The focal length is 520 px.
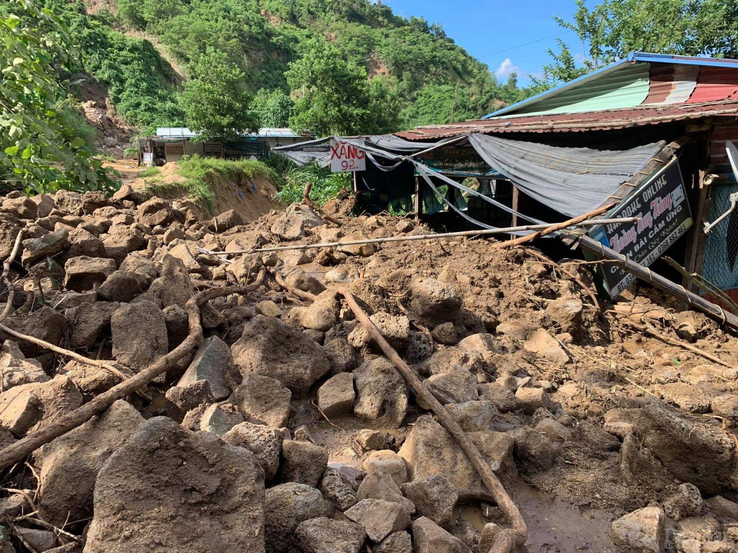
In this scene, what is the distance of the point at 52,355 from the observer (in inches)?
123

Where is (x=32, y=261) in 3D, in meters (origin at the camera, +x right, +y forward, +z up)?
(-2.71, 4.19, 0.12)

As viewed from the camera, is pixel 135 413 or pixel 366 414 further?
pixel 366 414

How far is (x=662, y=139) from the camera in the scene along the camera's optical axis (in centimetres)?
654

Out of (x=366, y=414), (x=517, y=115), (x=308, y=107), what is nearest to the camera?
(x=366, y=414)

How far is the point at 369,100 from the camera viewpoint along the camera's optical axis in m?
21.9

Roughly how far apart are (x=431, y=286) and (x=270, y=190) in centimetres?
1479

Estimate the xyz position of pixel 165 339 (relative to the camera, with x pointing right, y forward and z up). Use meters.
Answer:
(-1.26, 3.22, -0.39)

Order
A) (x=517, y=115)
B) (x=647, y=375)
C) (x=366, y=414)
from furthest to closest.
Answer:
(x=517, y=115) → (x=647, y=375) → (x=366, y=414)

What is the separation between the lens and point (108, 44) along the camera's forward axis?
32.7m

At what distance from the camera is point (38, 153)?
5.96 metres

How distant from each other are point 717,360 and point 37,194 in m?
8.32

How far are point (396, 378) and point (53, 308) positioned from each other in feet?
7.34

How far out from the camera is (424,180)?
10672 millimetres

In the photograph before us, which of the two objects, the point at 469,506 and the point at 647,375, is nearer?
the point at 469,506

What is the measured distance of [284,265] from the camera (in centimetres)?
693

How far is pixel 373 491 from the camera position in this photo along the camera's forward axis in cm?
218

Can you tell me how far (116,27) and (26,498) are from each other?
160 feet

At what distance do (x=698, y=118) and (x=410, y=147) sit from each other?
4627mm

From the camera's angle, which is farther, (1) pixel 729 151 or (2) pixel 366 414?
(1) pixel 729 151

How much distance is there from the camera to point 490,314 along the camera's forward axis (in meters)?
5.46

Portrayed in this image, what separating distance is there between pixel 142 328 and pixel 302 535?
1.84 meters

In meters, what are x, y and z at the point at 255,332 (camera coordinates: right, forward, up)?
(-0.73, 3.36, -0.36)
